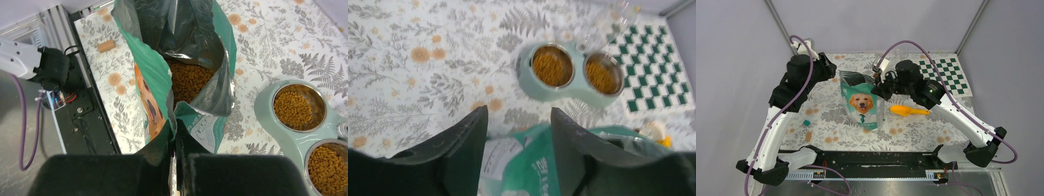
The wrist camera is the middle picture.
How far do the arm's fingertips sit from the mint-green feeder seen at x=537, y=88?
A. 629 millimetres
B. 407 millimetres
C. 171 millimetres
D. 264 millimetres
B.
